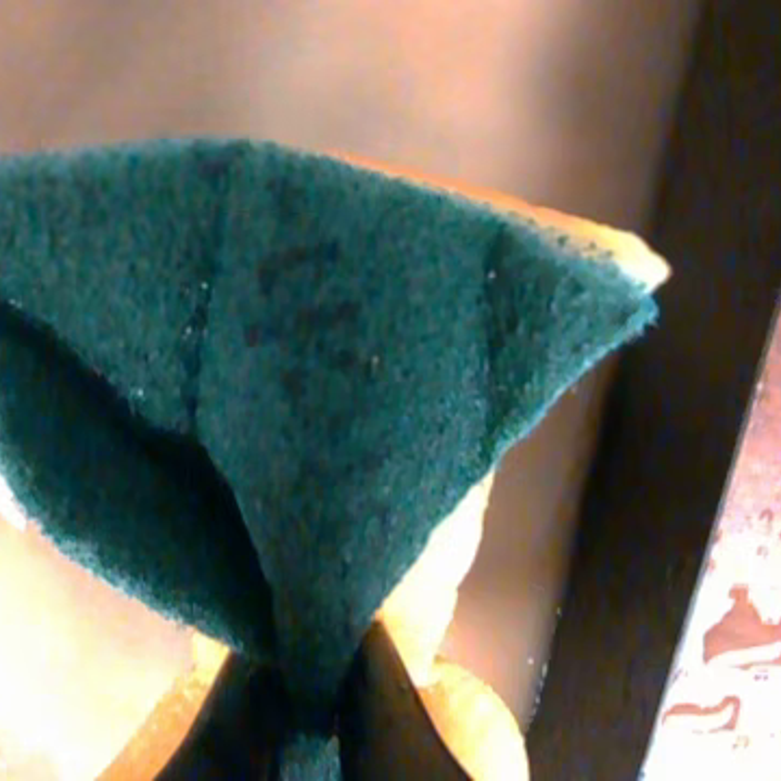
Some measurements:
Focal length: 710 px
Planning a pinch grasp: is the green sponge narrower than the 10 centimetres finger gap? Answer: yes
